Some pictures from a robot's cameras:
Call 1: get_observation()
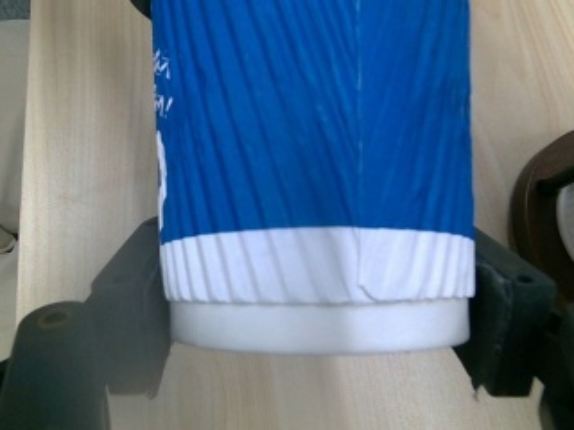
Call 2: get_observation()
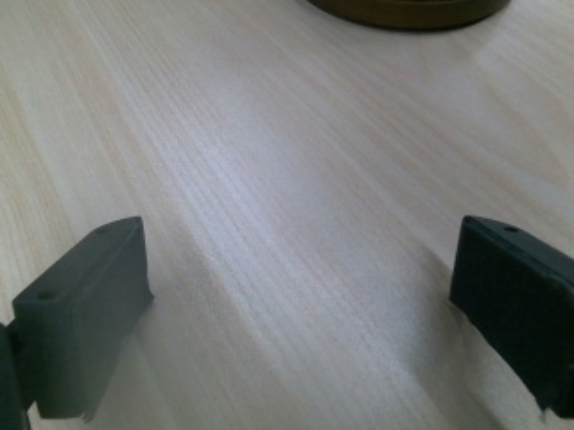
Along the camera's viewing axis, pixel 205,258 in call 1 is 6.2 centimetres out.
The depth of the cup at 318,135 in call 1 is 5.8 centimetres.
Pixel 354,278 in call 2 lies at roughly 10.6 centimetres from the camera.
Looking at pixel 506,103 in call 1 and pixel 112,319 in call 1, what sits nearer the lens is pixel 112,319 in call 1.
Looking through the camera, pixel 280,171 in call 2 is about 12.1 centimetres away.
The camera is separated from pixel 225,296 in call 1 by 6.1 centimetres.
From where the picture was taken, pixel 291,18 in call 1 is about 5.7 centimetres away.
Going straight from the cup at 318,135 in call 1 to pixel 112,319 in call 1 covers 4.6 centimetres.
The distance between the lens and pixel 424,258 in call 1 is 6.2 centimetres.
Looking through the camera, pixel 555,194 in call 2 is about 12.2 centimetres away.
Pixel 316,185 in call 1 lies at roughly 5.8 centimetres from the camera.
